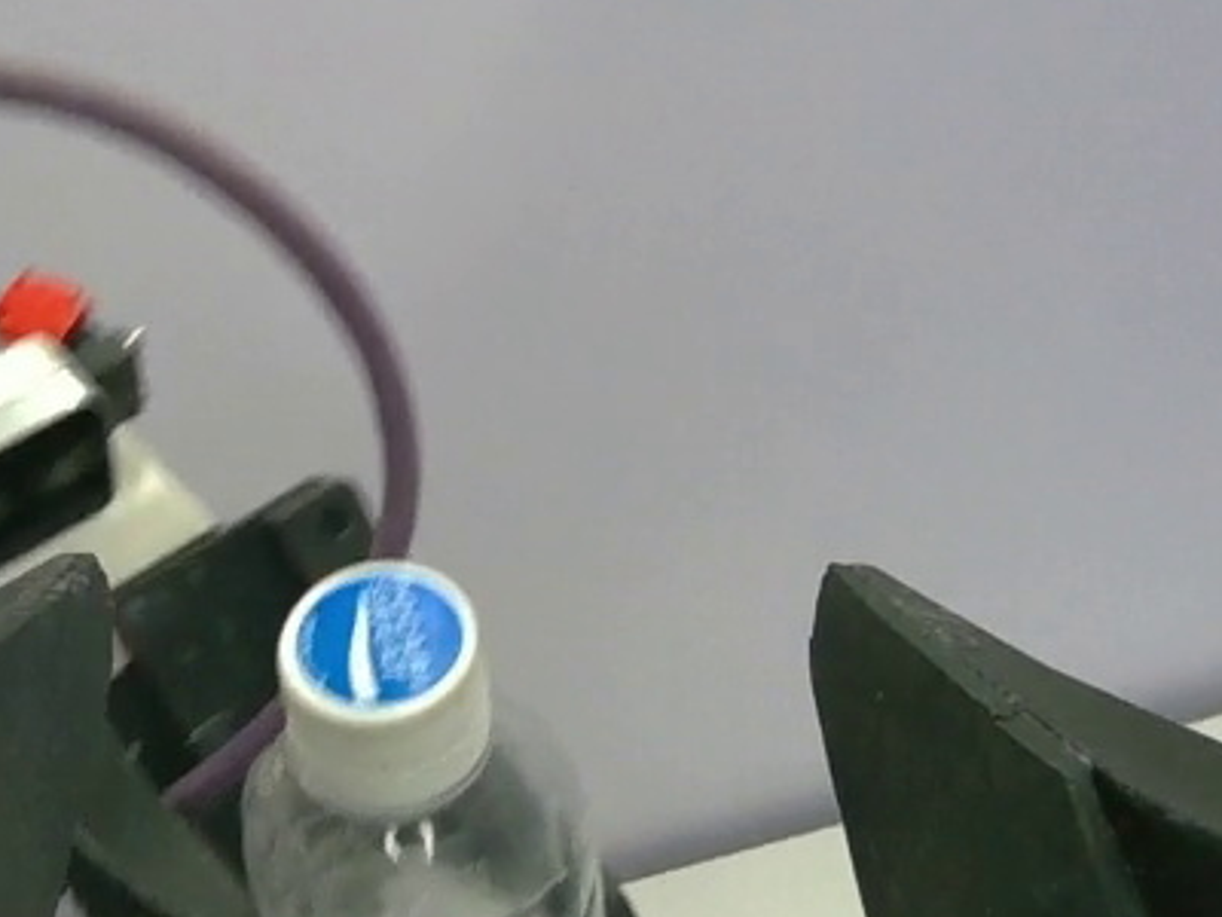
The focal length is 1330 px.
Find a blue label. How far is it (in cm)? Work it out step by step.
Pixel: (383, 634)
Endpoints: (297, 638), (468, 638)
Size in pixels = 468 − 297 = 171 px
True size ≈ 2.5 cm
Distance = focal length × true size / size in pixels = 1330 × 2.5 / 171 = 19.4 cm
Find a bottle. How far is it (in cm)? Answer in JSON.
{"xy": [417, 860], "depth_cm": 21.3}
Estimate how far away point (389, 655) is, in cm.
19.4
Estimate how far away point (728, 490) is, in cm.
76.1
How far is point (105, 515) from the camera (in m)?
0.308
